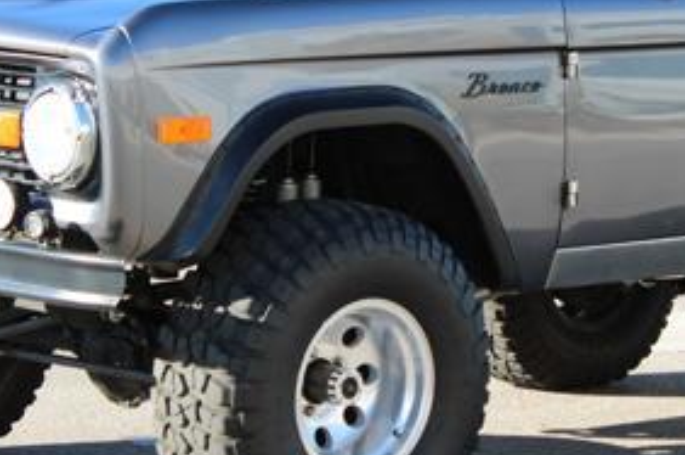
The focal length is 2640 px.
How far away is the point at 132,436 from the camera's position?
8024mm

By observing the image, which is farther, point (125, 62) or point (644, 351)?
point (644, 351)

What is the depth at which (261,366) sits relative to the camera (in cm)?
612

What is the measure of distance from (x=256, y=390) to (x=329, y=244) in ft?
1.29

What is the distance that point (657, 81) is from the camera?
696 cm

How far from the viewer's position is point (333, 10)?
20.7 feet

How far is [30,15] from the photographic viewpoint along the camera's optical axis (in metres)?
6.20

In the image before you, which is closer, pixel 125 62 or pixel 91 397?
pixel 125 62

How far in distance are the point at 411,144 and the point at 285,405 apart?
82 centimetres

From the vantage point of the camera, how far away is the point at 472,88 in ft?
21.5

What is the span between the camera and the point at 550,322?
8516 millimetres

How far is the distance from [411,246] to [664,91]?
988mm

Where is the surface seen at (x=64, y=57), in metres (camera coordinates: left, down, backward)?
(0.63, -0.39, -6.01)

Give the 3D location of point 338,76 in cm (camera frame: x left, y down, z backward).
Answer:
(1, -36, -628)

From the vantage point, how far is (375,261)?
20.7ft

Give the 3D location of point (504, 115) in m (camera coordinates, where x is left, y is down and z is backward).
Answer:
(-0.41, -0.28, -6.63)

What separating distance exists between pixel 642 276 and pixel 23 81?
73.0 inches

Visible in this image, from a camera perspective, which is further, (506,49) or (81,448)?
(81,448)

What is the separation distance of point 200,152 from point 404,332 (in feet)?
2.49

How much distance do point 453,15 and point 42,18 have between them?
3.39 ft

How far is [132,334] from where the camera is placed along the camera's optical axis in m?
6.46
